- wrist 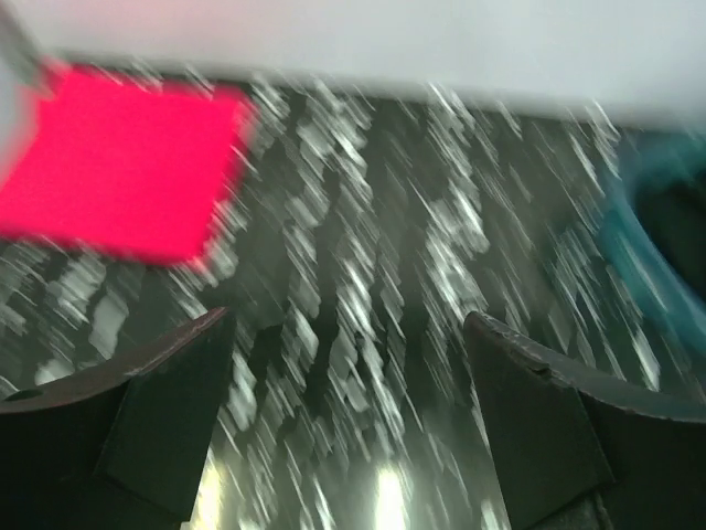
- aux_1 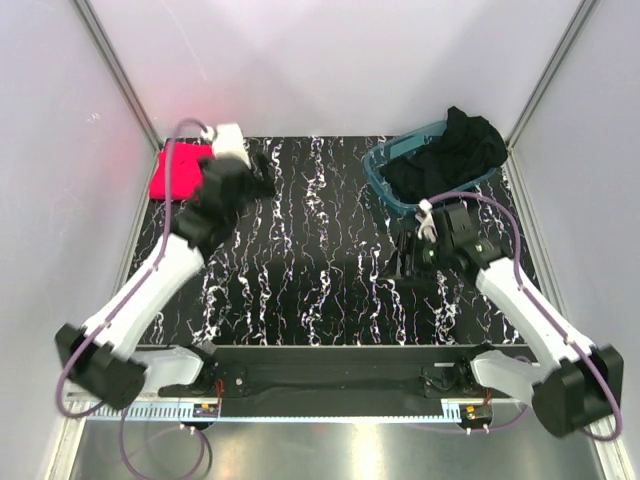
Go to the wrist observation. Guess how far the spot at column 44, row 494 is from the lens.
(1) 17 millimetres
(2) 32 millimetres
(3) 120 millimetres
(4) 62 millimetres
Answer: 4
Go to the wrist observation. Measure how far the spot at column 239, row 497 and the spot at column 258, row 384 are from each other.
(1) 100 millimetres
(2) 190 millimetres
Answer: 1
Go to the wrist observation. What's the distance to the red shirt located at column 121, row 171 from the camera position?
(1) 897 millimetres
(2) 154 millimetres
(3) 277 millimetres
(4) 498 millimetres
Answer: 4
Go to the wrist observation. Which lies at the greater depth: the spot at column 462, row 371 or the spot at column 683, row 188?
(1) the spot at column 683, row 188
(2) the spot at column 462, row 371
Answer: 1
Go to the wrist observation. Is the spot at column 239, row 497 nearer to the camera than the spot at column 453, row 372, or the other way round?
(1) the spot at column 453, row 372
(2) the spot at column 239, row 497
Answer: 2
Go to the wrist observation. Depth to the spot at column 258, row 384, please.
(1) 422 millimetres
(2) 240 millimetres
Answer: 1
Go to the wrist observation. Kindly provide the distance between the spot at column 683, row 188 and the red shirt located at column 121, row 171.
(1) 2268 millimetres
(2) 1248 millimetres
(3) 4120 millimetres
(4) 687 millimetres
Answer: 4
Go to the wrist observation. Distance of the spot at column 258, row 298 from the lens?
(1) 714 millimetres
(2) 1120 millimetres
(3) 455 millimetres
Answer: 3
